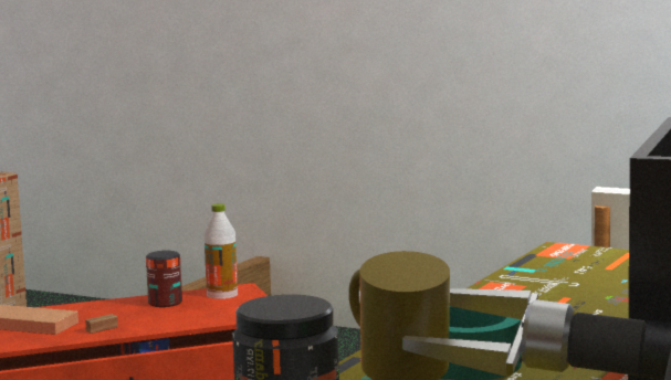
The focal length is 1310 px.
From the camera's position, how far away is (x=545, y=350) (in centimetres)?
109.2

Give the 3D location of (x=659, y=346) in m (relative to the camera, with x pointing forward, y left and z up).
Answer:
(1.070, -0.265, -0.128)

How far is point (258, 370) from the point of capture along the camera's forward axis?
951 millimetres

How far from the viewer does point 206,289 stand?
2947 mm

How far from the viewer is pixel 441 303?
1118mm

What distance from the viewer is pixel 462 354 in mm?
1090

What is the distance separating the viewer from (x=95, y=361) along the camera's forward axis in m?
2.51

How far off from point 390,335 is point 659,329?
0.734ft

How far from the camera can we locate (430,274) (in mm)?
1126

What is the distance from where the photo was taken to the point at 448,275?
44.24 inches

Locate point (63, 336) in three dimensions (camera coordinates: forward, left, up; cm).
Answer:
(263.3, 54.5, -29.3)

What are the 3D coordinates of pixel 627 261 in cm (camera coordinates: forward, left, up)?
(166.2, -37.2, -9.1)

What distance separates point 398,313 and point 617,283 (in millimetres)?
535

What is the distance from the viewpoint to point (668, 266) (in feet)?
3.75
